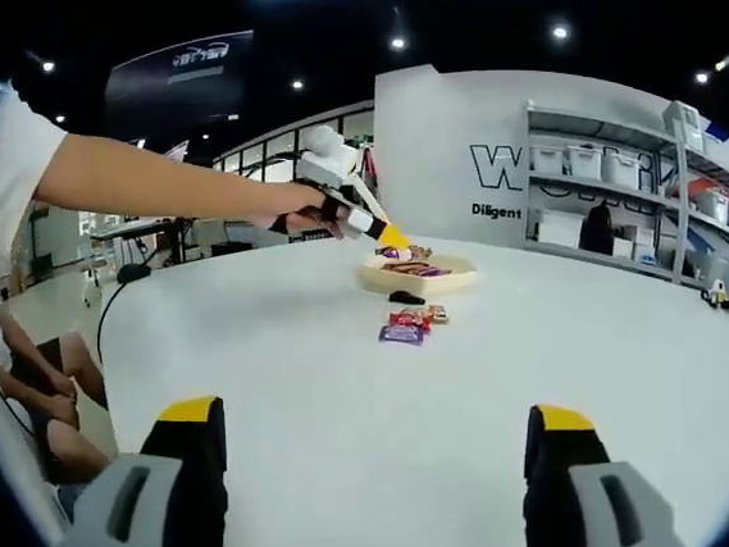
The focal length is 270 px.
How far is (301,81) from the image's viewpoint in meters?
2.945

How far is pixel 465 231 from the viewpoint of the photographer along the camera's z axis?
2.577 metres

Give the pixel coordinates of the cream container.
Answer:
[418,276]

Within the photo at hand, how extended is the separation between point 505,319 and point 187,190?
0.416 meters

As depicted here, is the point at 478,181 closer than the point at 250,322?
No

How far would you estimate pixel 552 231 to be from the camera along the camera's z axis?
1.702 m

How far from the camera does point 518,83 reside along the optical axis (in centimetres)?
188.0

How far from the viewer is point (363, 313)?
32.6cm

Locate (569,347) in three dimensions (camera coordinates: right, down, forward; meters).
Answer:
(0.219, 0.078, 0.220)

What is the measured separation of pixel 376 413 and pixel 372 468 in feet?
0.149

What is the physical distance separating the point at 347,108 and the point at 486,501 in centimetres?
427.6

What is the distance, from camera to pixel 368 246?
0.857 metres

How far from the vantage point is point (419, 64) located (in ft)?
7.627

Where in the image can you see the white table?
(459, 396)

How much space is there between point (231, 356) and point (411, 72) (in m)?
3.264

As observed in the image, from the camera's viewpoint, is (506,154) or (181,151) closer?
(181,151)

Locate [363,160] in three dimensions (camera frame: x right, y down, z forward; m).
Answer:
(-0.017, -1.174, 2.635)

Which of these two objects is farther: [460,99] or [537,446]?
[460,99]

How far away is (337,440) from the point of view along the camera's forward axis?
134mm
